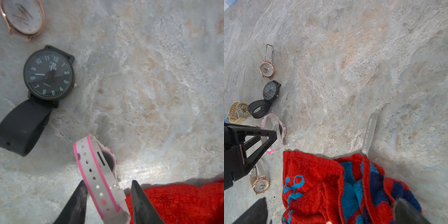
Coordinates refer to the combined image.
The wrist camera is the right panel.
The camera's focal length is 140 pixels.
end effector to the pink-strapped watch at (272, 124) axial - 21 cm.
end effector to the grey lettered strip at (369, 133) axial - 11 cm.
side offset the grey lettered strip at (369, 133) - 5 cm to the right.
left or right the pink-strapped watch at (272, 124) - Left.
